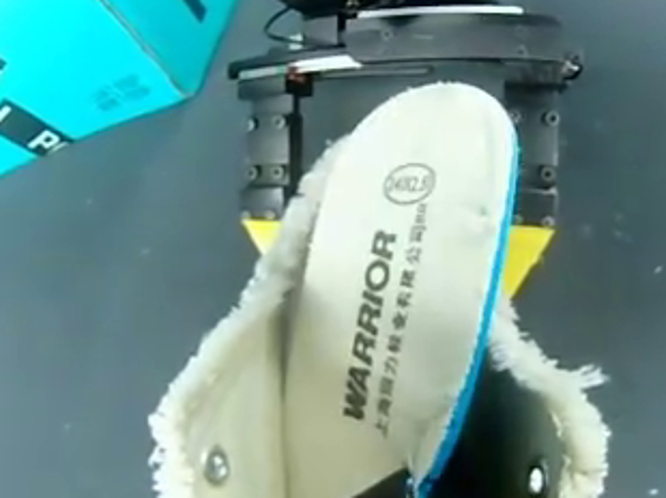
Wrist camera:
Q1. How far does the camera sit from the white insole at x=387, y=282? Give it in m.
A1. 0.121 meters

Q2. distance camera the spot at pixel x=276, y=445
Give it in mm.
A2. 120 millimeters

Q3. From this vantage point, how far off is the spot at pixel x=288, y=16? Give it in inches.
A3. 11.1 inches

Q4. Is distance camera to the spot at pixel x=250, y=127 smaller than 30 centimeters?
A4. yes

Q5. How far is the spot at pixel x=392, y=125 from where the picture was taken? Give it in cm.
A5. 13.9 centimeters

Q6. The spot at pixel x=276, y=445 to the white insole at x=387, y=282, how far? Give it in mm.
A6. 56 millimeters

